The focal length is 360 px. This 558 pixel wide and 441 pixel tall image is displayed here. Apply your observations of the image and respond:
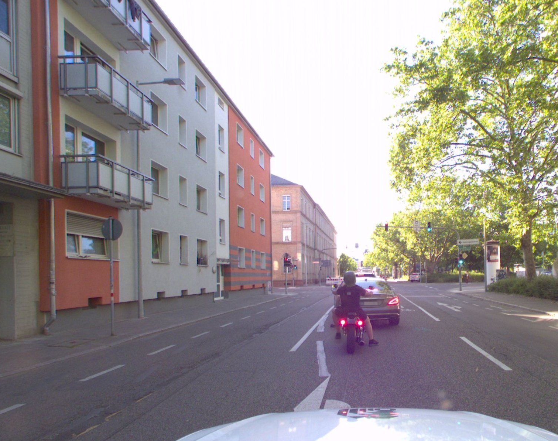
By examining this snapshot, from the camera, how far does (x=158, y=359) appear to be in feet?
24.2

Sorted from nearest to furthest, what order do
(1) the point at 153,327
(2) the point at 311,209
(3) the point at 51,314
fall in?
(3) the point at 51,314 → (1) the point at 153,327 → (2) the point at 311,209

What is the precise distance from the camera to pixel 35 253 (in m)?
11.1

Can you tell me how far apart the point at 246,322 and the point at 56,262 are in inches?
214

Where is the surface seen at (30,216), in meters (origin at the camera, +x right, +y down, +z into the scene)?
(-6.15, 0.02, 11.10)

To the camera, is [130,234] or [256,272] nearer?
[130,234]

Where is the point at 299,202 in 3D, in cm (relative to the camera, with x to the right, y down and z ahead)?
(323, -226, 5012)

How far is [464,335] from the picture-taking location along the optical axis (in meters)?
7.67

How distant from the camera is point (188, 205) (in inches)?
746

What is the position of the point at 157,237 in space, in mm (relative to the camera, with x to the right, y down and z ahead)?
(-4920, 840, 17047)

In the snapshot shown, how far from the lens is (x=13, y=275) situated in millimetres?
10582

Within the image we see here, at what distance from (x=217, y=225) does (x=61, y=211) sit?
1071 cm

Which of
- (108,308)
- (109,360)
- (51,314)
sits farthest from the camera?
(108,308)

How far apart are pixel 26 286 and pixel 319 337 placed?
7.62 m

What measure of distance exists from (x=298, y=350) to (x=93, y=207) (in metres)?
8.85

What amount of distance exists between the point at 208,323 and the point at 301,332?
15.1 feet

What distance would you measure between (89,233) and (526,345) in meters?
13.0

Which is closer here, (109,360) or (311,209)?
(109,360)

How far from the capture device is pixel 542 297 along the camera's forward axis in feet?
49.9

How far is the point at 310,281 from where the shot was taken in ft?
179

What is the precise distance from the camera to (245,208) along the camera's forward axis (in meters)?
26.8

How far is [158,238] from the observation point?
56.0 ft
